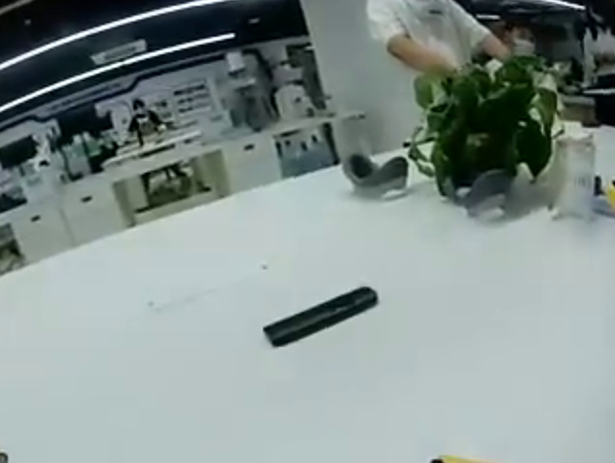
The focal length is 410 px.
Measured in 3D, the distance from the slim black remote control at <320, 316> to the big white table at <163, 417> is 221 mm.
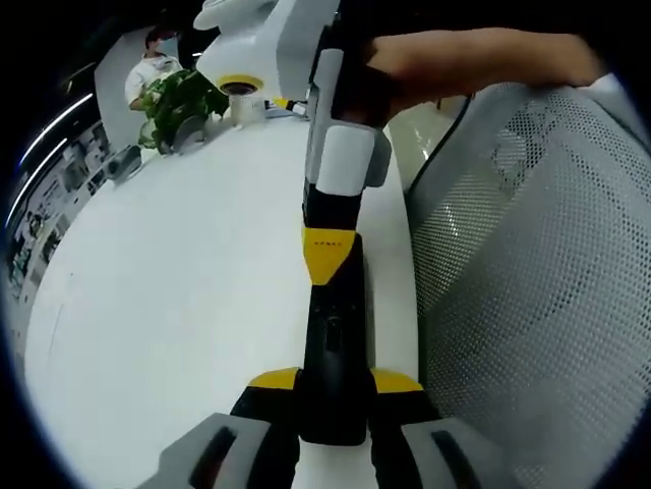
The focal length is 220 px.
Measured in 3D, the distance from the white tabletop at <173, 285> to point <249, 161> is 234 mm.
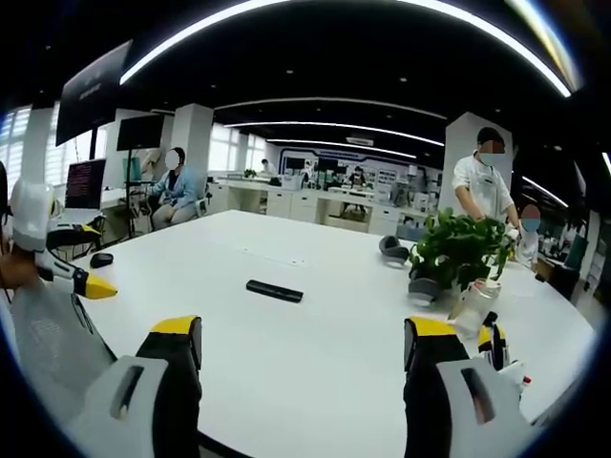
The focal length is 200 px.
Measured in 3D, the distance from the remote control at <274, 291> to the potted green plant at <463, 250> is 543 mm.
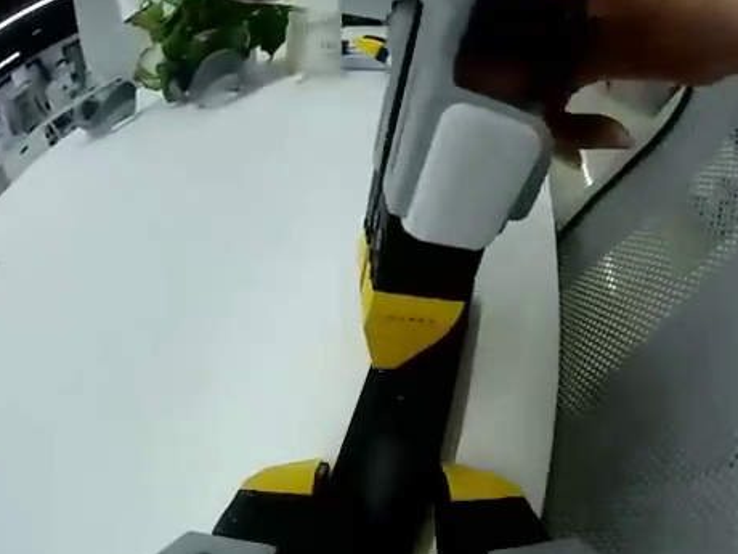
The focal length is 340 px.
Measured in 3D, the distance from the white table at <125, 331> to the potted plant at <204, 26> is 538 mm.
